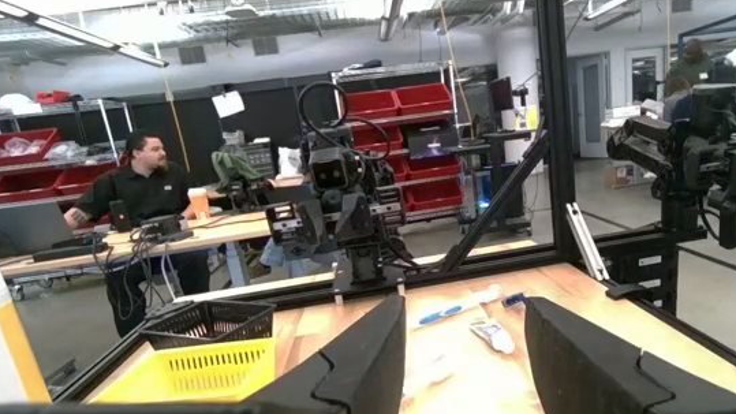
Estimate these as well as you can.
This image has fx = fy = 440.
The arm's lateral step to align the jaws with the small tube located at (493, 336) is 6.7 centimetres right.
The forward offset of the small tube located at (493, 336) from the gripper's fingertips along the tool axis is 36.5 centimetres.
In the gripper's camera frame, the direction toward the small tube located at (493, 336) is down.
